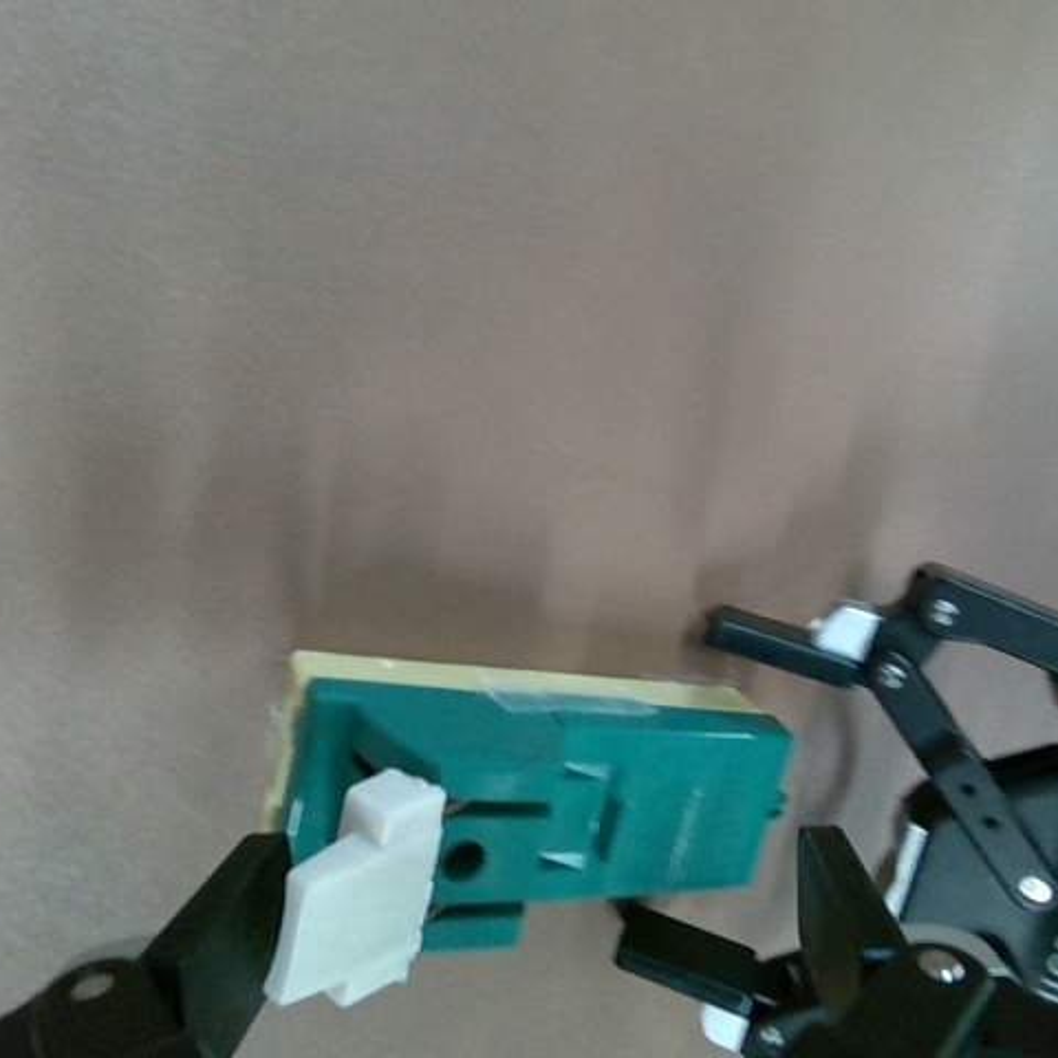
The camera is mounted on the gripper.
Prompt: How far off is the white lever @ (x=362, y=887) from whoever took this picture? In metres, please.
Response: 0.138 m

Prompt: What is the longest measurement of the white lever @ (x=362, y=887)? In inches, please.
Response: 1.5 in

